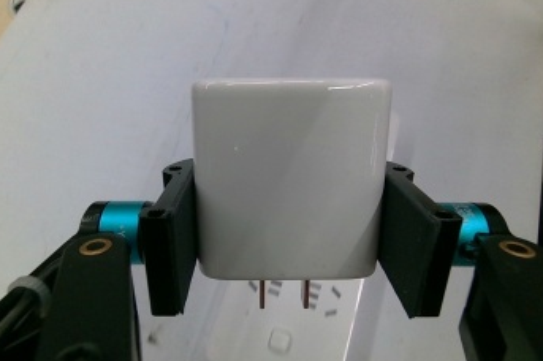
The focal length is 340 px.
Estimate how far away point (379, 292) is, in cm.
25.2
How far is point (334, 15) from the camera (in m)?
0.346
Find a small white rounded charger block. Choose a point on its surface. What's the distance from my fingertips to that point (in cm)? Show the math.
Where the fingertips would meet: pixel (284, 201), depth ≈ 11.2 cm
Small white rounded charger block: pixel (292, 135), depth ≈ 9.0 cm
Ahead = object depth - fingertip depth = 9.0 - 11.2 = -2.2 cm
Right of the fingertips ≈ 0.0 cm
Down from the fingertips ≈ -1.9 cm
Straight-line distance = √(ahead² + right² + down²) = √((-2.2)² + 0.0² + (-1.9)²) = 2.9 cm
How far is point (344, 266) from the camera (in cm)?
9.8
